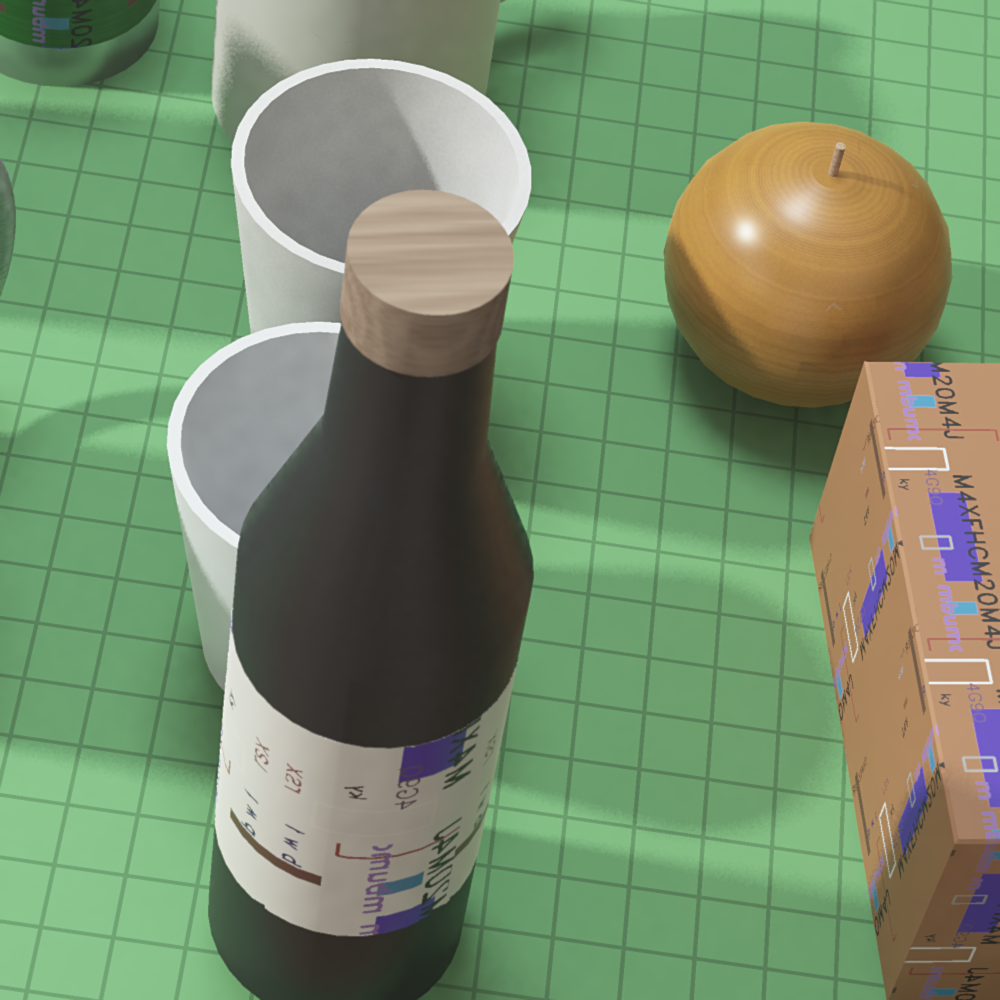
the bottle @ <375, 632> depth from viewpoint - 626 millimeters
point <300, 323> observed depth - 765 millimeters
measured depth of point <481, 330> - 577 millimeters
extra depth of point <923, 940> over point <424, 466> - 135 millimeters
